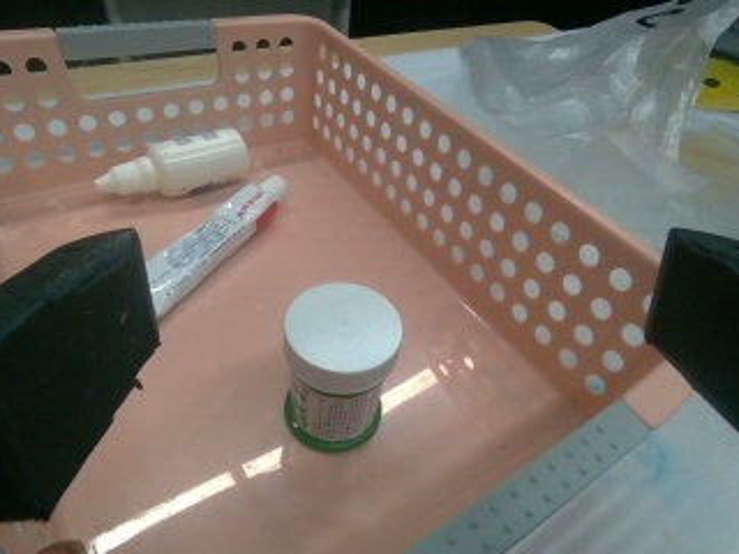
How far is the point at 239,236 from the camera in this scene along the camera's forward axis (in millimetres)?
261

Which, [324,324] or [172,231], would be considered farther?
[172,231]

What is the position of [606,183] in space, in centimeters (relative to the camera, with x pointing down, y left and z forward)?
(-6.9, -17.6, 36.8)

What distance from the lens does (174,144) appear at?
0.283m

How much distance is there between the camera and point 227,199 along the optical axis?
0.301 metres

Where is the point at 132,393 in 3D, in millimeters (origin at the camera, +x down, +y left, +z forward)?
(47, 95, 202)

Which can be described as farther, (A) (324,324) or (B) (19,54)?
(B) (19,54)

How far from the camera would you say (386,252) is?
0.929 ft

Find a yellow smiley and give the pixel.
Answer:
[735,88]

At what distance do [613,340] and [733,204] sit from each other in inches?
10.29

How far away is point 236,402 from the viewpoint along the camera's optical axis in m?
0.205

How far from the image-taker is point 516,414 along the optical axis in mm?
216

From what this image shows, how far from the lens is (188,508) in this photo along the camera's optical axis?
0.172m

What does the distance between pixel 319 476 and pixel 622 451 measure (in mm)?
110

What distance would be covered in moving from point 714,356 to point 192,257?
219 mm

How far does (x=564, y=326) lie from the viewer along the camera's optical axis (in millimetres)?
212

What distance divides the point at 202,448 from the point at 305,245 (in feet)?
0.413

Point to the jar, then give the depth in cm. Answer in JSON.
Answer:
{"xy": [340, 356], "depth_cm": 16.0}

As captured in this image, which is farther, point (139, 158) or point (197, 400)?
point (139, 158)
